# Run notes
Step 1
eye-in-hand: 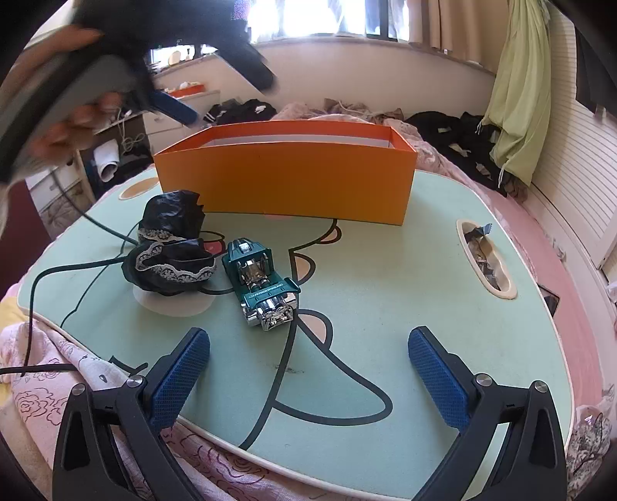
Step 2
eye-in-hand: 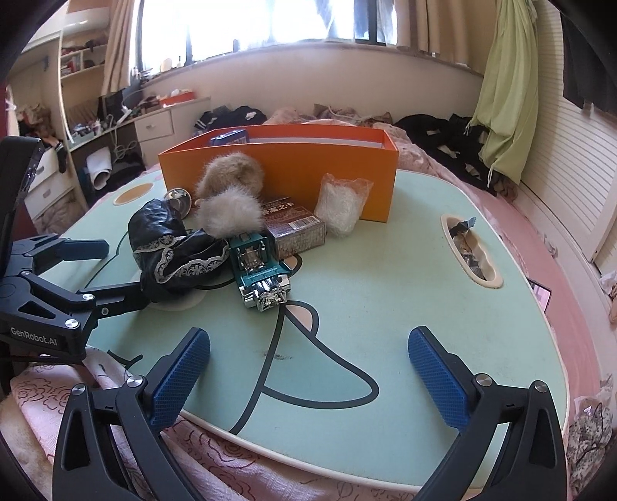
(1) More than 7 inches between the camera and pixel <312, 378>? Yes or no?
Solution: no
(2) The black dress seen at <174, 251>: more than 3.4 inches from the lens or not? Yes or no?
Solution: yes
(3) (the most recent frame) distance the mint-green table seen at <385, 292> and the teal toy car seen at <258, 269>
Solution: roughly 3.1 inches
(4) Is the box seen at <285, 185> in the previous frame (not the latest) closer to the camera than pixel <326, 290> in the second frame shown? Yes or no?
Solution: no
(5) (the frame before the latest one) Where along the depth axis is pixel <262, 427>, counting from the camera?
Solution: roughly 3.3 inches
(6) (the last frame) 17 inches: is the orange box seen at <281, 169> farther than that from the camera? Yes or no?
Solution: no
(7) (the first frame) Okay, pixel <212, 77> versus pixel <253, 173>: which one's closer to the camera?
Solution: pixel <253, 173>
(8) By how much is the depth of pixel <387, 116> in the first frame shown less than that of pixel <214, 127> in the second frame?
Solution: 6.8 inches
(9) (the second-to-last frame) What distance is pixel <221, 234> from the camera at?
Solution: roughly 7.5 inches
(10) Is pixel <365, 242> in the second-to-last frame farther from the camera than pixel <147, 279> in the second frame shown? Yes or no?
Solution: yes
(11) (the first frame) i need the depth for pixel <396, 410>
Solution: roughly 3.4 inches
